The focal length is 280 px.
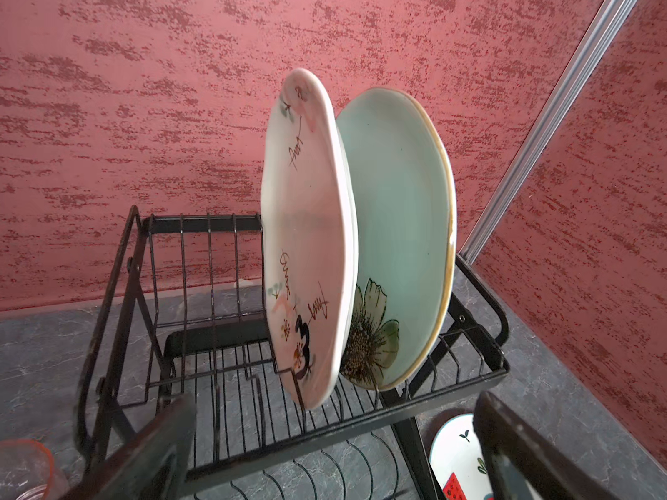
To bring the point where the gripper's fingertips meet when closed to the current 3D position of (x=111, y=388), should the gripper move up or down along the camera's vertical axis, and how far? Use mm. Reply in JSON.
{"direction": "down", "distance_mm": 19}

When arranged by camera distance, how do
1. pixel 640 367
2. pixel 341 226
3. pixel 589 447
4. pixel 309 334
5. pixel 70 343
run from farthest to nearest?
pixel 640 367 > pixel 589 447 > pixel 70 343 > pixel 309 334 > pixel 341 226

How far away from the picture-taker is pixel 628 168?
507 mm

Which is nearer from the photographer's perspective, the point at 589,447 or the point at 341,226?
the point at 341,226

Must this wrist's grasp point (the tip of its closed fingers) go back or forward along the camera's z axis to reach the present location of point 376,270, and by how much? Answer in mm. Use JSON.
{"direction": "forward", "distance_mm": 106}

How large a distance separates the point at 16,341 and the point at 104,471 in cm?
51.0

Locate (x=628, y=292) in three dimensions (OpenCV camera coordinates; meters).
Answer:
(0.548, 0.073, 0.521)

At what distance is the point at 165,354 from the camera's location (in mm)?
353

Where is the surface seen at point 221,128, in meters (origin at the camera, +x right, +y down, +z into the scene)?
(-0.153, -0.155, 0.382)

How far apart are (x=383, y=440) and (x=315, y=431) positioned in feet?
0.891

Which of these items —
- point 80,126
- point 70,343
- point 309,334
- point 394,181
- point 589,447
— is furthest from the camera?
point 589,447

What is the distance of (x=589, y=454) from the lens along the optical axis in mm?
440

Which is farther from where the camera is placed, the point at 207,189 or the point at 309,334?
the point at 207,189

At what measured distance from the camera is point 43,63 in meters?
0.286

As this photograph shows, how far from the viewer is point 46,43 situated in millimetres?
278

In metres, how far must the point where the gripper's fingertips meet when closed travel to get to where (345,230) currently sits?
0.060

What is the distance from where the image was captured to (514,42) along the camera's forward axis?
471mm

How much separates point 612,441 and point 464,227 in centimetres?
46.9

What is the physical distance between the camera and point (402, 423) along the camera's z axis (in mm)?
358

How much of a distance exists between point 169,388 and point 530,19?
2.427 feet

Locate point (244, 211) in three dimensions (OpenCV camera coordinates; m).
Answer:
(-0.151, -0.061, 0.477)

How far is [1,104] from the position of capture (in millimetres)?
294

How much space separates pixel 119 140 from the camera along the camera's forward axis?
0.349m

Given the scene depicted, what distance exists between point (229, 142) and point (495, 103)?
494 millimetres

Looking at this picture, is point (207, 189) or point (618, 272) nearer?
point (207, 189)

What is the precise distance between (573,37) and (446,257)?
2.185 ft

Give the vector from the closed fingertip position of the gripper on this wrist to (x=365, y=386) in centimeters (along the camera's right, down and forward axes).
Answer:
(2.2, 3.5, 9.4)
